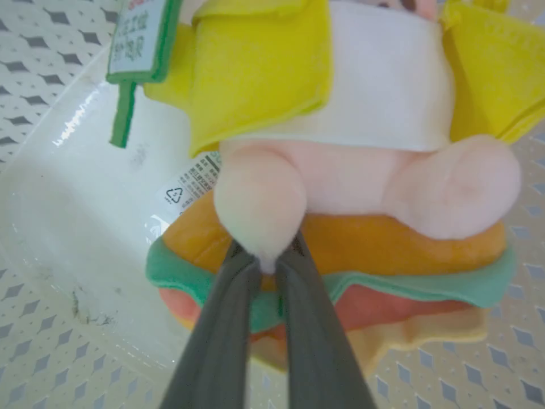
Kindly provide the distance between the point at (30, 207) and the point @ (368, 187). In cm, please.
18.4 cm
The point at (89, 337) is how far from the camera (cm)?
17.2 cm
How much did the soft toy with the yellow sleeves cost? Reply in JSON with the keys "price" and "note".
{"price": null, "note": "The photo doesn't show what the toy cost, so I can't tell."}
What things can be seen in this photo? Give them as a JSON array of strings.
["soft toy with yellow and white clothing", "plush sandwich or burger shape with orange, green and red layers", "green and white tag-like piece", "white label with a barcode", "dark gripper fingers", "round whitish plate or dish", "white surface with a pattern of holes"]
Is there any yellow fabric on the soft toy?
Yes, there is.
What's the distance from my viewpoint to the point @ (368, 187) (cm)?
9.2 cm
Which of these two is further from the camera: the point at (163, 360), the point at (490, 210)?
the point at (163, 360)
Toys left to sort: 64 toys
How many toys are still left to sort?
There are 64 toys left to sort.
